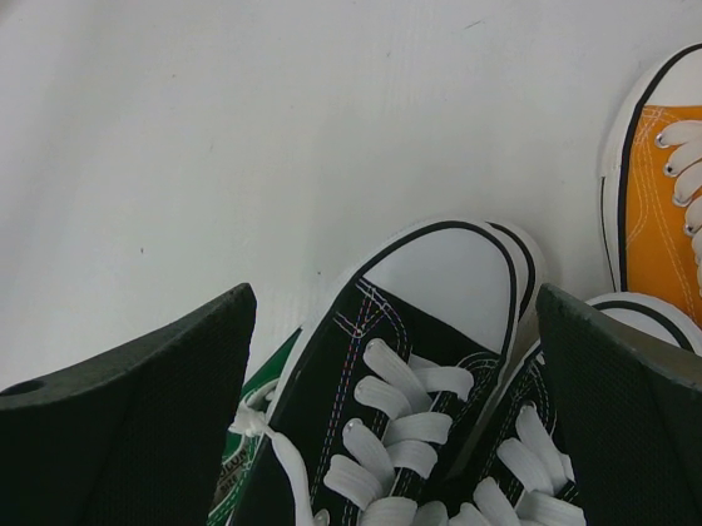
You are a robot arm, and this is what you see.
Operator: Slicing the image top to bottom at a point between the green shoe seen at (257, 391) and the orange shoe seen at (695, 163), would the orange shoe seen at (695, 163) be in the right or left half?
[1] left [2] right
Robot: [2] right
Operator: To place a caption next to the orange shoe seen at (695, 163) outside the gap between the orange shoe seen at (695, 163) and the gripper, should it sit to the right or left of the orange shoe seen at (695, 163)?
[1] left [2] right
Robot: [2] right
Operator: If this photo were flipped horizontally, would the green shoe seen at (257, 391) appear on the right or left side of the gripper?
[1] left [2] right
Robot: [2] right
